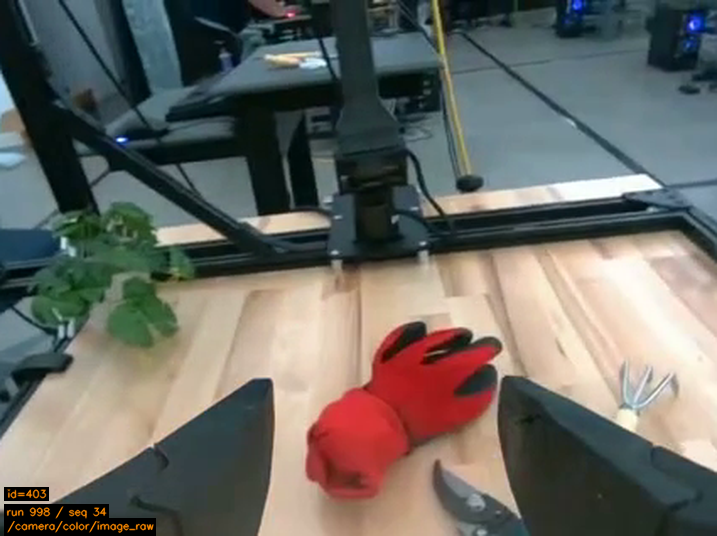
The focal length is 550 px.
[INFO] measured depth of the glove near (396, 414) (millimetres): 401
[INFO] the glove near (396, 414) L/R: right
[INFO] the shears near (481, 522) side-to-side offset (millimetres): right: 82
